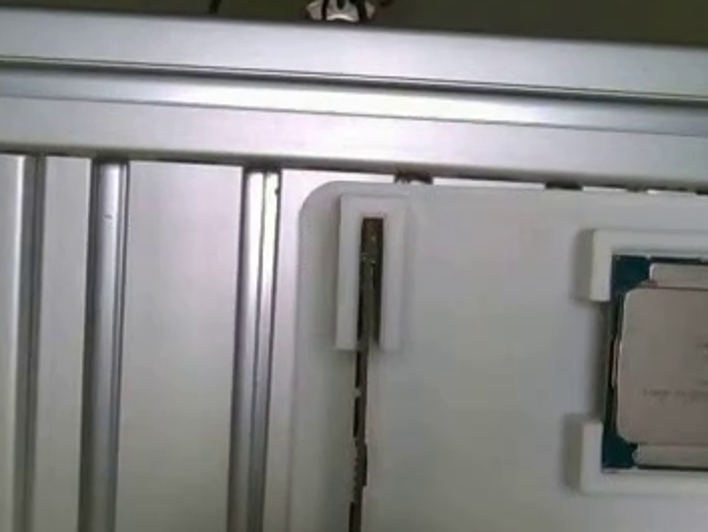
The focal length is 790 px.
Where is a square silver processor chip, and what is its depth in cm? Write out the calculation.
Position in the image: (702, 356)
Endpoints: (700, 464), (706, 290)
Apparent span = sqrt((706 - 700)^2 + (464 - 290)^2) = 174 px
Actual span ≈ 4.3 cm
Depth = focal length * actual span / apparent span = 790 * 4.3 / 174 = 19.5 cm
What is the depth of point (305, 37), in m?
0.205
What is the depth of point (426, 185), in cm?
20.2
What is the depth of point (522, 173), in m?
0.206
